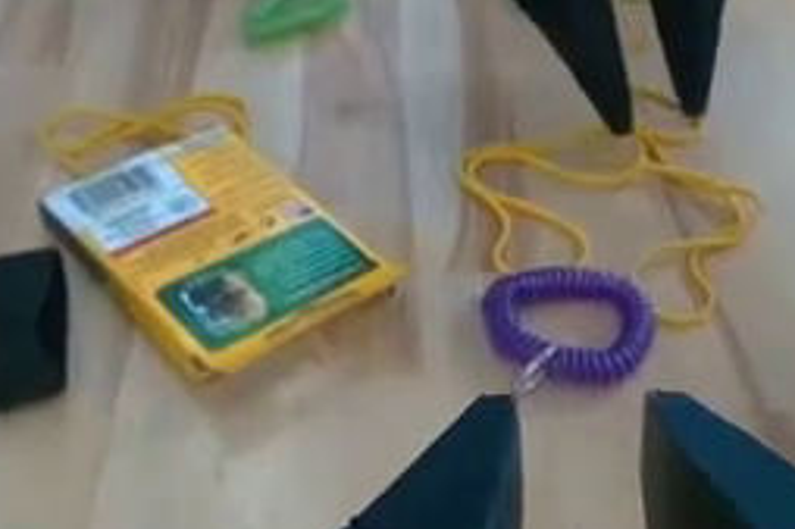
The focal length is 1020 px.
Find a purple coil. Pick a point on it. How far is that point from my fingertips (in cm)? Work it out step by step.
Where the fingertips would meet: pixel (601, 453), depth ~ 10.9 cm
Purple coil: pixel (561, 283), depth ~ 33.7 cm
Ahead = object depth - fingertip depth = 33.7 - 10.9 = 22.8 cm
Right of the fingertips ~ 0.9 cm
Down from the fingertips ~ -1.7 cm
Distance = sqrt(ahead**2 + right**2 + down**2) = sqrt(22.8**2 + 0.9**2 + (-1.7)**2) = 22.9 cm
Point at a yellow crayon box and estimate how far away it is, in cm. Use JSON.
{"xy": [230, 264], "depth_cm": 32.3}
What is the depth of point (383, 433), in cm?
29.0
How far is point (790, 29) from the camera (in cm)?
51.0
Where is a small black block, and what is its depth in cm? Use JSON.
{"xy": [20, 280], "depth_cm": 29.3}
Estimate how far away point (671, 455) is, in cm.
9.5
